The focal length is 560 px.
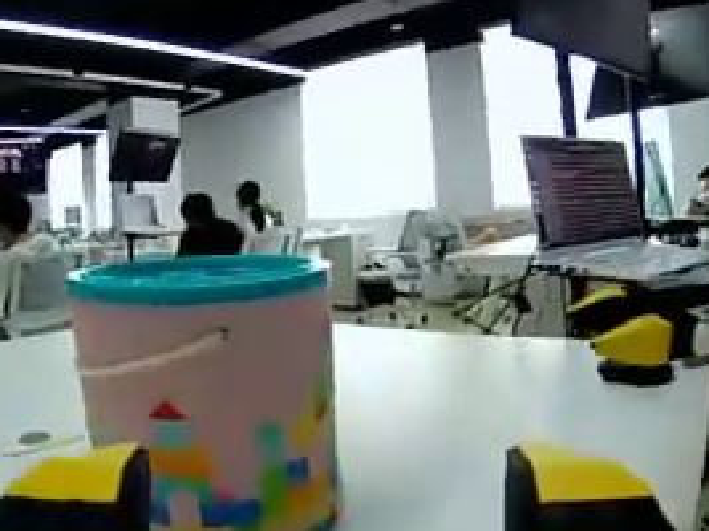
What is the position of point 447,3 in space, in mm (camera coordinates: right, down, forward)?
(899, -2400, 4724)

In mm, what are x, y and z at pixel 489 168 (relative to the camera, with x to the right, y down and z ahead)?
(1263, -878, 5010)

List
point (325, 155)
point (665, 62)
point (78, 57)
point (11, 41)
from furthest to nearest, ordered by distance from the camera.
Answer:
point (325, 155) > point (78, 57) > point (11, 41) > point (665, 62)

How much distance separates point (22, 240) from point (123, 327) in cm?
239.6

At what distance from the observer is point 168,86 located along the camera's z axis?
590.9cm

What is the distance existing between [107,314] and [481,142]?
198.16 inches

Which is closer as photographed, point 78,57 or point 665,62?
point 665,62

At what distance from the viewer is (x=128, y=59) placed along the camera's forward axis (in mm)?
5312

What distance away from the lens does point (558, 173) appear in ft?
3.415

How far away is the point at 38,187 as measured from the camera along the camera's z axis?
307.3 cm

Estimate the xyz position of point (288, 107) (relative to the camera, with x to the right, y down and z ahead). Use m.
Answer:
(-0.742, -1.780, 6.090)

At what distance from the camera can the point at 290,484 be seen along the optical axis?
1.155 feet

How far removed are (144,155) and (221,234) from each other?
3.110 ft

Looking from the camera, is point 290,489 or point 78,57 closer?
point 290,489

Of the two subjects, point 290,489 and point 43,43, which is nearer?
point 290,489

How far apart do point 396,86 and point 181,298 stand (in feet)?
18.118

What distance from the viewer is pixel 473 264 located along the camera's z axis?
2.397 metres

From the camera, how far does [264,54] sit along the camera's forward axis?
5.424 metres

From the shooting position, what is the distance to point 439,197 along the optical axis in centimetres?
532.7

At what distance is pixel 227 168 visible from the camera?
21.104 ft

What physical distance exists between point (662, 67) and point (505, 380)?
1.358 m

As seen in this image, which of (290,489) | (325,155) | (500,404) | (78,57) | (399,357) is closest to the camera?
(290,489)

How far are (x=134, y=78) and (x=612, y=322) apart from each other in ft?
20.082
